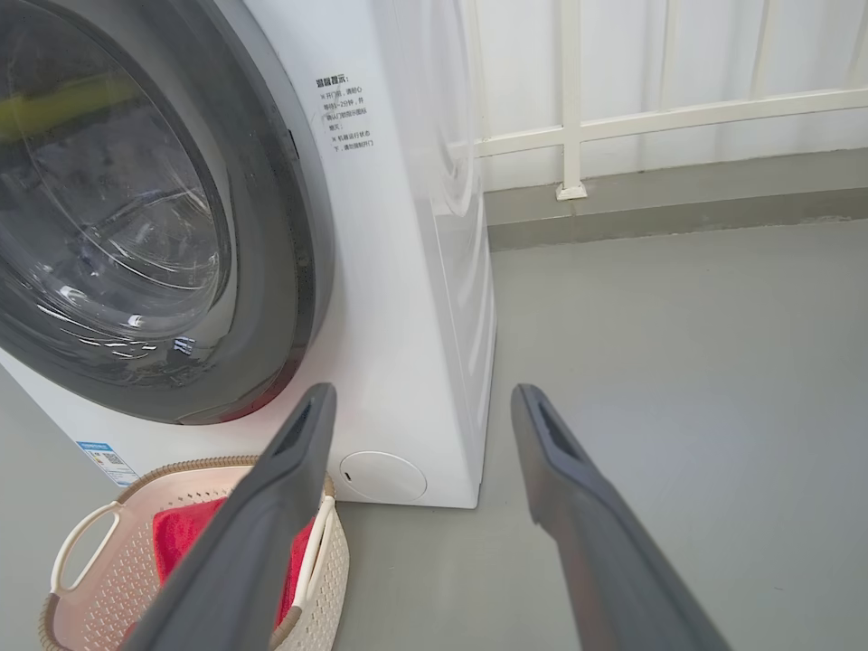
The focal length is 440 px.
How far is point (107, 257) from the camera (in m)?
0.46
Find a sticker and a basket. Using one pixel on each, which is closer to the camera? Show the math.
Sticker: pixel (339, 91), depth ≈ 28.1 cm
Basket: pixel (94, 607), depth ≈ 44.8 cm
Compare the depths: 28.1 < 44.8
Answer: sticker
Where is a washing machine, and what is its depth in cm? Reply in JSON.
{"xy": [166, 177], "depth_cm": 37.8}
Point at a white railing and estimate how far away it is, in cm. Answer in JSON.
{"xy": [540, 138], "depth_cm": 102.5}
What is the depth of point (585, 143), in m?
1.12
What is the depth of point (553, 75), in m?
0.98
